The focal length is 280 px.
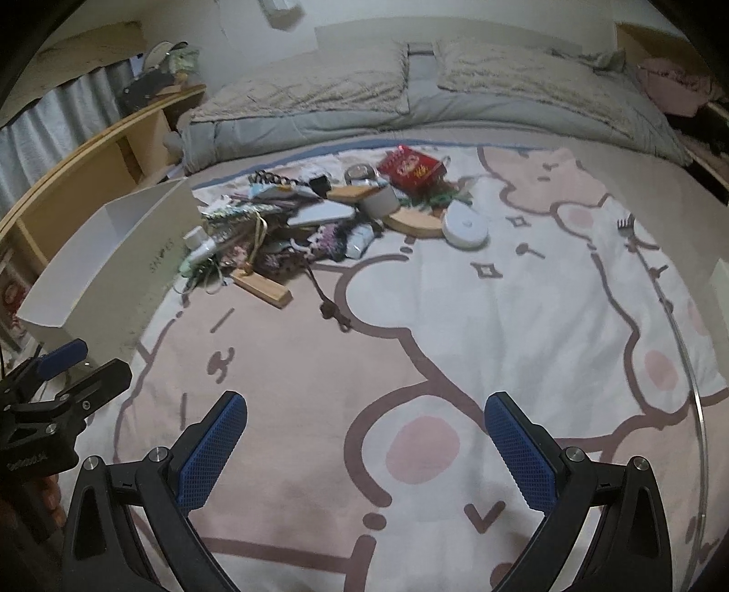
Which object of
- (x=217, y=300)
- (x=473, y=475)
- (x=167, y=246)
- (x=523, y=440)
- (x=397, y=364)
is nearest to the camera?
(x=523, y=440)

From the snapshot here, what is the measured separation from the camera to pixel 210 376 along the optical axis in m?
0.224

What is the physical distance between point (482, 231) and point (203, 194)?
1.828 ft

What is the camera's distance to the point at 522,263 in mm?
251

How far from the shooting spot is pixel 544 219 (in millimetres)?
294

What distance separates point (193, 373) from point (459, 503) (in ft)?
0.809

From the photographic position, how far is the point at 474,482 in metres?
0.142

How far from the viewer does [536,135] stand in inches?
21.85

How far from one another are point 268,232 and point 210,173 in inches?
22.66

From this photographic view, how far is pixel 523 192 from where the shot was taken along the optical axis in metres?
0.343

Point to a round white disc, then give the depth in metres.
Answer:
(465, 226), 0.279 metres

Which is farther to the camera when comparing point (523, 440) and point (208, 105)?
point (208, 105)

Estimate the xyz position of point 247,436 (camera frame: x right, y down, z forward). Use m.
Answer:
(-0.089, 0.092, 0.183)

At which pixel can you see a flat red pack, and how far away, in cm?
(412, 169), 33.3 cm

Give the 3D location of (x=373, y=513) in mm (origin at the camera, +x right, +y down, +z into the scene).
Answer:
(4, 121, 139)

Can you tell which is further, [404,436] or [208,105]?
[208,105]

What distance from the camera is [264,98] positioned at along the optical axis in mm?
621

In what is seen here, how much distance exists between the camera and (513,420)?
8.5cm

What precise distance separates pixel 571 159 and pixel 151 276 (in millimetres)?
719
